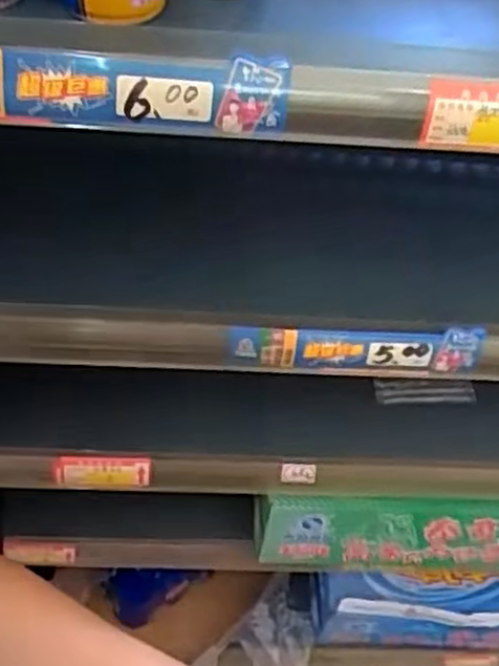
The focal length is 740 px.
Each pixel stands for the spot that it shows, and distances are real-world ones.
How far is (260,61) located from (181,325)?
253 millimetres

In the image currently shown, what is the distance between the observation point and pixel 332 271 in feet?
2.091

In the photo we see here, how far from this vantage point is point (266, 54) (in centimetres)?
39.1

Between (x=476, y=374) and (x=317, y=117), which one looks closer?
(x=317, y=117)

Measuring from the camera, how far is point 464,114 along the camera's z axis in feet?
1.374

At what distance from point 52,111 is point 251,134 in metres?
0.111

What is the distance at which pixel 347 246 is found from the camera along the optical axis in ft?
2.159

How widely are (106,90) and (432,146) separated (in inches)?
7.48

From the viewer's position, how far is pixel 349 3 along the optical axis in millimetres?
443

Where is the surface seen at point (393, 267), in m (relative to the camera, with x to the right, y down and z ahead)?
(0.128, -0.059, 0.666)

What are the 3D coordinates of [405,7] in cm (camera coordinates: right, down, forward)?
(9.8, -20.5, 45.7)

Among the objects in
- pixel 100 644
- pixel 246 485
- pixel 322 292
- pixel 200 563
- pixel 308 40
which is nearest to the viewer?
pixel 100 644

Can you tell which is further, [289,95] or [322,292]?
[322,292]

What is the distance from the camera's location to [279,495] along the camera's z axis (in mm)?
833

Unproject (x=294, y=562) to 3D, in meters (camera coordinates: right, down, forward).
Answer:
(0.055, 0.293, 0.981)

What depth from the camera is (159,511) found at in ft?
3.143

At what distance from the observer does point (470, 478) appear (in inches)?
33.47

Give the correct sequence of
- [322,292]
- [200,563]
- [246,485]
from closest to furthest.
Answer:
[322,292] < [246,485] < [200,563]

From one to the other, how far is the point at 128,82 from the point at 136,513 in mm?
681

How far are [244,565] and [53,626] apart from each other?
26.29 inches

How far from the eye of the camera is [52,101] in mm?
385

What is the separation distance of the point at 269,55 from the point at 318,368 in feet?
0.974

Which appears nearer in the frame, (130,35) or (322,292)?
(130,35)
